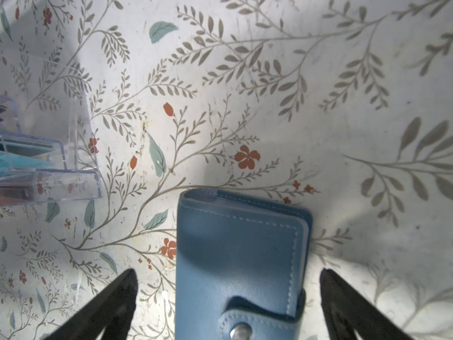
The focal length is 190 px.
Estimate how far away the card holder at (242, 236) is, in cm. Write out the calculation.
Physical span ≈ 6.6 cm
Edge pixels: (176, 267), (304, 269)
Span in the image = √((304 - 176)² + (269 - 267)²) = 128 px
Depth = focal length × physical span / span in the image = 190 × 6.6 / 128 = 9.8 cm
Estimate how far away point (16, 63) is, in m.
0.196
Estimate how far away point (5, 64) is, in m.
0.203
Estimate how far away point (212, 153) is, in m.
0.127
